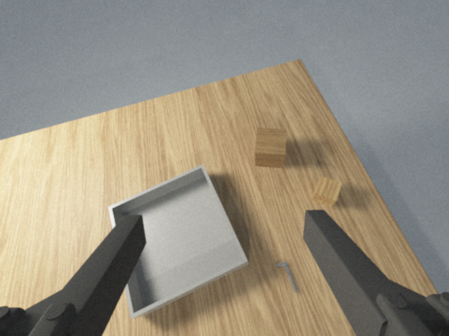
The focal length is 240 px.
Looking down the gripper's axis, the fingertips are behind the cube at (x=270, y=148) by 24.5 cm.
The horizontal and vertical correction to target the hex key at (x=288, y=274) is 8.7 cm to the right and 16.7 cm down.
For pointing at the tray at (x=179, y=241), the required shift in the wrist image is down.
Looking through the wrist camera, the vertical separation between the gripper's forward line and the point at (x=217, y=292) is 19.5 cm down.
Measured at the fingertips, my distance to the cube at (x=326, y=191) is 25.7 cm.
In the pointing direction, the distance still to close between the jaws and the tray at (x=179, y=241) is 19.9 cm.
